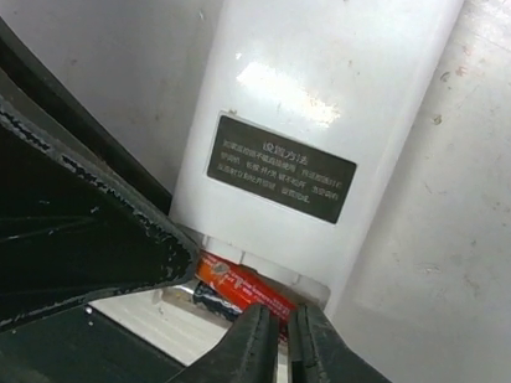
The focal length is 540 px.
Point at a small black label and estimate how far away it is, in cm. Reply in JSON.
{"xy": [263, 164], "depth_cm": 13.8}
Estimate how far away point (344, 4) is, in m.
0.122
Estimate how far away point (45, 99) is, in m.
0.128
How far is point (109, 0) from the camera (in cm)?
15.5
